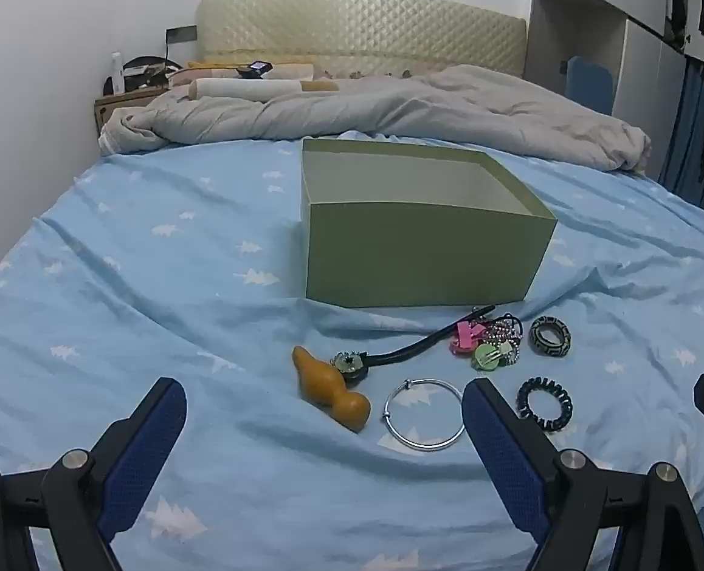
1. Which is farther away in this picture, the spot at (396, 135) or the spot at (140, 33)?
the spot at (140, 33)
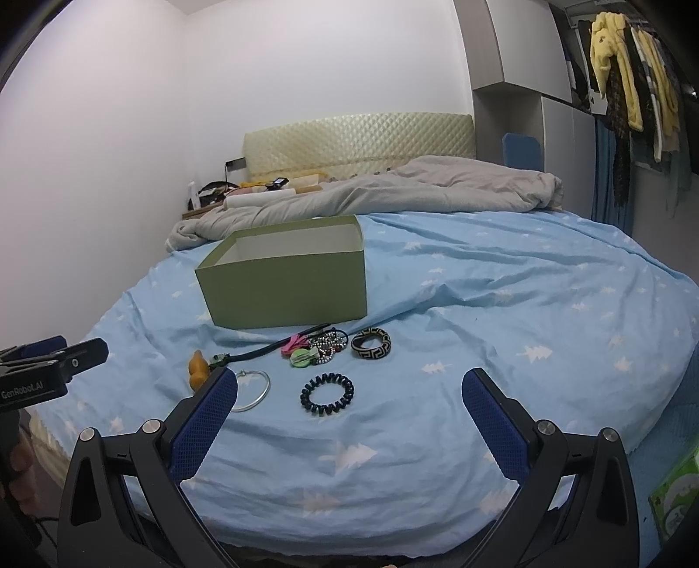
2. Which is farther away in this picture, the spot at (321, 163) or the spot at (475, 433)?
the spot at (321, 163)
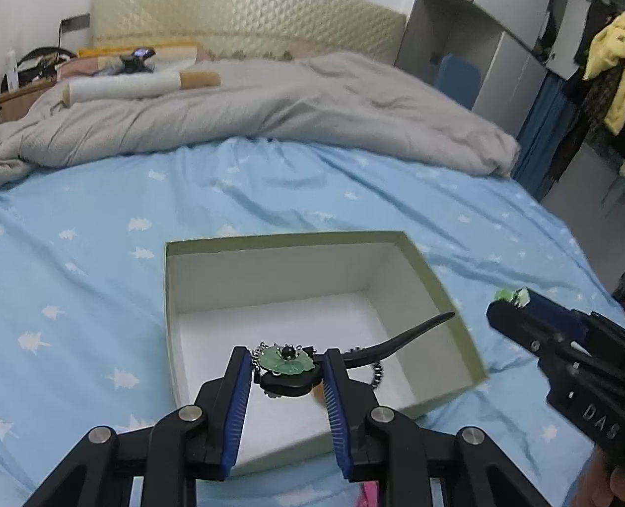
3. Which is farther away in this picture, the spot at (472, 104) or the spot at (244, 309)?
the spot at (472, 104)
